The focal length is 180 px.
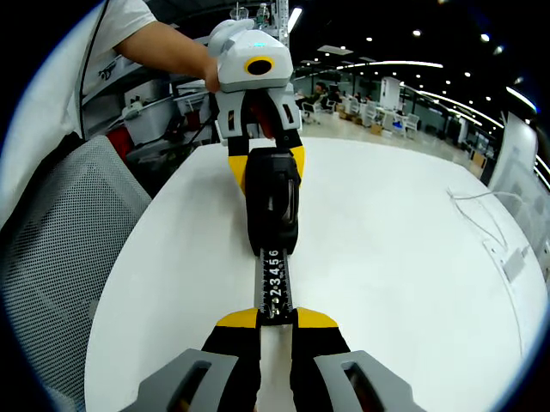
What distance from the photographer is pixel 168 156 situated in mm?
1207

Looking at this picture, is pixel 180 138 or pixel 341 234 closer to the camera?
pixel 341 234

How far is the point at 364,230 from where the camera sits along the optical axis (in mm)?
189

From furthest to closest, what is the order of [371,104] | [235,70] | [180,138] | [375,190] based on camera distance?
[371,104]
[180,138]
[375,190]
[235,70]

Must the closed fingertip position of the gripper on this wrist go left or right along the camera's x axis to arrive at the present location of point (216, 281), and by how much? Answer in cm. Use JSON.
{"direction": "left", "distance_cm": 6.0}

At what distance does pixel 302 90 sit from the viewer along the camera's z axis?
4.389 metres

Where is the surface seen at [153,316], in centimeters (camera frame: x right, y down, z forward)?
(-11.2, 8.9, 11.8)

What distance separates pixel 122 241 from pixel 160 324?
177 millimetres

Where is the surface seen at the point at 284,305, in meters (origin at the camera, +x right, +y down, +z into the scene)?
(0.004, 0.060, 0.116)

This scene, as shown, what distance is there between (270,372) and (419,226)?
24.1cm

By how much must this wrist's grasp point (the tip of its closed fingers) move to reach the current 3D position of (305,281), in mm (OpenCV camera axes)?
(19, -8, 22)

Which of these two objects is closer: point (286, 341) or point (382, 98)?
point (286, 341)

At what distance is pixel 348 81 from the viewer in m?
3.962

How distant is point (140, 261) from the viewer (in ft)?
0.542

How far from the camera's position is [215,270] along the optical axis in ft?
0.538

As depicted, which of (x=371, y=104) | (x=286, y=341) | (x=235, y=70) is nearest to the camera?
(x=286, y=341)

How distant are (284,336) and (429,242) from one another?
20.3cm

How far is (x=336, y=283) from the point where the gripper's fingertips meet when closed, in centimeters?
5.0

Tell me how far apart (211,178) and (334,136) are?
3.098m

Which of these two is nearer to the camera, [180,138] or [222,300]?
[222,300]

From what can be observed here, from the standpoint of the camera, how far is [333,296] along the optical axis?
13.4cm

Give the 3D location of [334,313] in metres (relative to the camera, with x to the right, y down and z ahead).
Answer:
(0.044, 0.075, 0.123)

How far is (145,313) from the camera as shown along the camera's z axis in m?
0.118

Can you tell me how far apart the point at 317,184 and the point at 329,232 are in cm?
9.4

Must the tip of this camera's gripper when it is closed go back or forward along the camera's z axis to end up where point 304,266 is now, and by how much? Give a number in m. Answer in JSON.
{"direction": "forward", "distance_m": 0.033}

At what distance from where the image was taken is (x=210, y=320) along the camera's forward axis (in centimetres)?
12.3

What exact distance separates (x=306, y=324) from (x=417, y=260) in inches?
6.16
